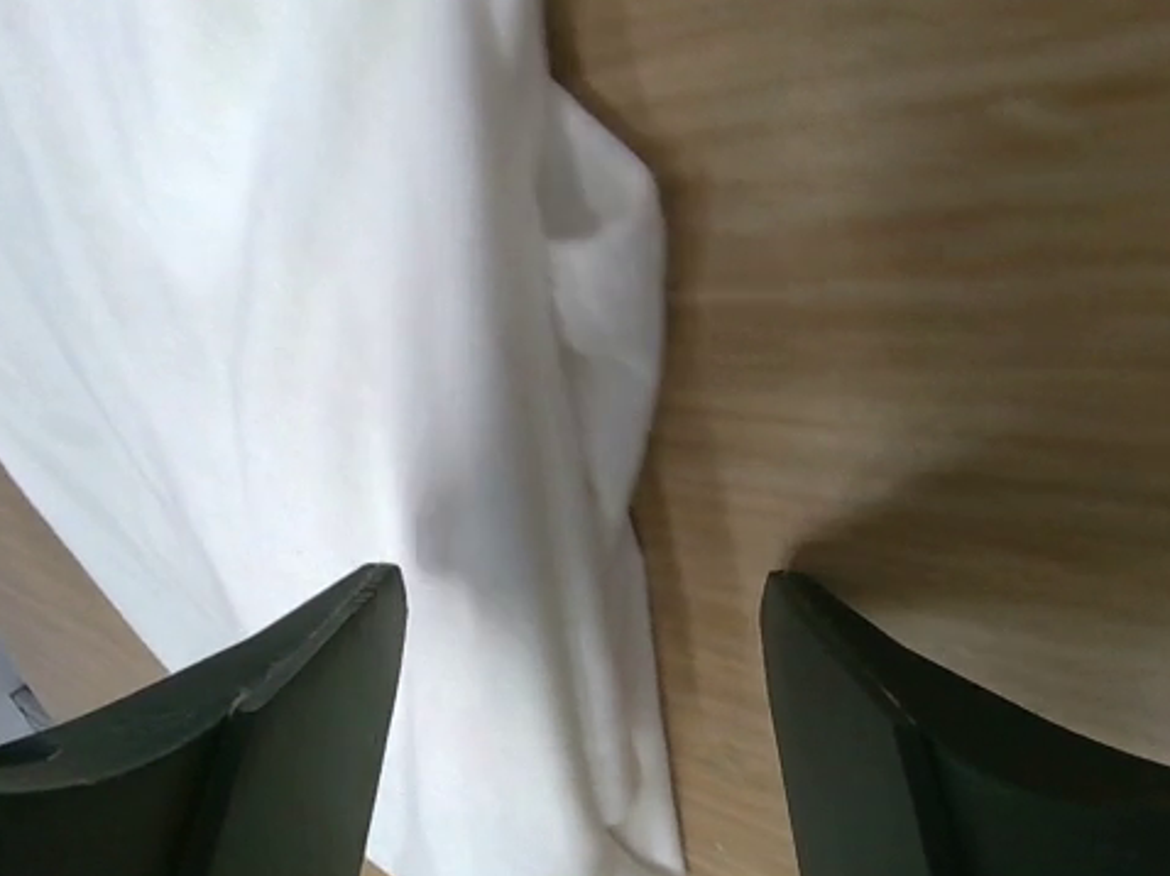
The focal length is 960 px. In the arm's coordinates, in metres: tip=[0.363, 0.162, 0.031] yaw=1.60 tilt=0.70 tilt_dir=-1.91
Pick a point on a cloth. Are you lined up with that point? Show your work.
Cloth: pixel (231, 201)
Where the gripper would land, going straight down: (578, 586)
Gap right in the picture ≈ -0.061 m
Gap up in the picture ≈ 0.050 m
Picture right, in the arm's axes = (cos(yaw), sin(yaw)) = (cos(1.60), sin(1.60)) = (-0.029, 1.000)
Picture up, in the arm's axes = (-sin(yaw), cos(yaw)) = (-1.000, -0.029)
Move = gap right × picture right + gap up × picture up = -0.061 × (-0.029, 1.000) + 0.050 × (-1.000, -0.029) = (-0.048, -0.062) m
Target = tip + move = (0.363, 0.162) + (-0.048, -0.062) = (0.315, 0.100) m
Distance to move = √((-0.048)² + (-0.062)²) = 0.078 m
Lined up (within 0.02 m)? 0.078 ≥ 0.02, so no
